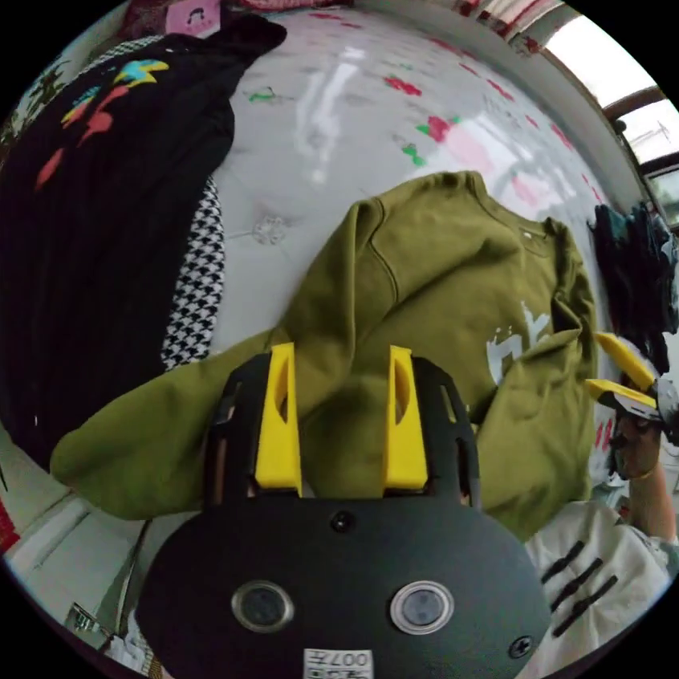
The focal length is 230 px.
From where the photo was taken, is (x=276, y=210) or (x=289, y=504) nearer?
(x=289, y=504)

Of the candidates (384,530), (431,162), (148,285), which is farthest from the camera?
(431,162)

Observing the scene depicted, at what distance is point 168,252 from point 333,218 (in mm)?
193

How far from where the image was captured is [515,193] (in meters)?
0.333

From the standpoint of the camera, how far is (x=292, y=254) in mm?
244

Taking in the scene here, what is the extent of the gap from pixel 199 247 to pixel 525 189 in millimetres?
647

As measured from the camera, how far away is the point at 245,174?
0.774 feet

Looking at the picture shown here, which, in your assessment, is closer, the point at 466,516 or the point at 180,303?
the point at 466,516

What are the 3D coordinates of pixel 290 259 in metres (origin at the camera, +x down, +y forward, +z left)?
(-0.090, 0.243, 0.055)

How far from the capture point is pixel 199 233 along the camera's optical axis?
0.209 meters

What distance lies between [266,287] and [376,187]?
203 mm

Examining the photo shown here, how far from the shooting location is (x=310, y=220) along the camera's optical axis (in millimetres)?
250

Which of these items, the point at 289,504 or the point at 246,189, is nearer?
the point at 289,504

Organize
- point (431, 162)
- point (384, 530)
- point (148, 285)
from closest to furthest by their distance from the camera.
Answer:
point (384, 530) < point (148, 285) < point (431, 162)

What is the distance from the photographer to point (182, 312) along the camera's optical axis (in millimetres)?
203

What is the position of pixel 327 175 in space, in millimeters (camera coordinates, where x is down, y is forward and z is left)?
(-219, 257, 17)

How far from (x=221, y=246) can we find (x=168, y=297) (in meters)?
0.080

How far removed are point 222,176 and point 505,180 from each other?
0.529 m

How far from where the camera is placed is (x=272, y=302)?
23.7 centimetres

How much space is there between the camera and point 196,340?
0.208 m

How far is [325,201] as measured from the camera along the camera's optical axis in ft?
0.834

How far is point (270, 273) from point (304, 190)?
120mm

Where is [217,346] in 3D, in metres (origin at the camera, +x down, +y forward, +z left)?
(0.006, 0.220, 0.130)
